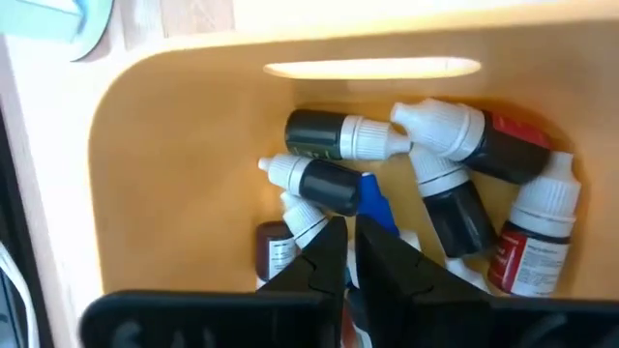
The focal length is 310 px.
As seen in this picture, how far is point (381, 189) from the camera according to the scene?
129 mm

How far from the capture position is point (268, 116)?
12.5 cm

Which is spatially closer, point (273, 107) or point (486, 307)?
point (486, 307)

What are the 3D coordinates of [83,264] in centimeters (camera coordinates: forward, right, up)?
(23.5, -17.4, -6.6)

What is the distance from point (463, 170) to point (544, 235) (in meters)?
0.030

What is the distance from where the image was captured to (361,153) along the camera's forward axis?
0.375 ft

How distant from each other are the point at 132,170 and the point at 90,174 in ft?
0.038

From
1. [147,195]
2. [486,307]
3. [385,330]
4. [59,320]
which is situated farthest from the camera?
[59,320]

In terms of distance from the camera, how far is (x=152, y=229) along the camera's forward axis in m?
0.106

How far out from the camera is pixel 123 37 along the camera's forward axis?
0.183 m

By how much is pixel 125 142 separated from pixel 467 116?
0.331 ft

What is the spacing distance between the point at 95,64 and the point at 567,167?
247mm

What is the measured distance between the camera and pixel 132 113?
86 mm

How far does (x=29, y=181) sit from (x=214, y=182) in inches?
8.83

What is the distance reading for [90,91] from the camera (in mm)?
202

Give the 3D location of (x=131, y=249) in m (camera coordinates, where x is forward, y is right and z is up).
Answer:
(0.101, -0.059, -0.024)

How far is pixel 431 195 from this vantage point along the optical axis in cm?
10.7

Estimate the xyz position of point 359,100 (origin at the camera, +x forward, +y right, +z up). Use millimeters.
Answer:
(118, 18, 29)

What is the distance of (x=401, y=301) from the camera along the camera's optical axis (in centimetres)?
5.9

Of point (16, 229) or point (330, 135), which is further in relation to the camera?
point (16, 229)

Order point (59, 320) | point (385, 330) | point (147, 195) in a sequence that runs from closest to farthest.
1. point (385, 330)
2. point (147, 195)
3. point (59, 320)

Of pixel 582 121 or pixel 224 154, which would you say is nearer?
pixel 582 121

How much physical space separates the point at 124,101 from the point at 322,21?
0.088m
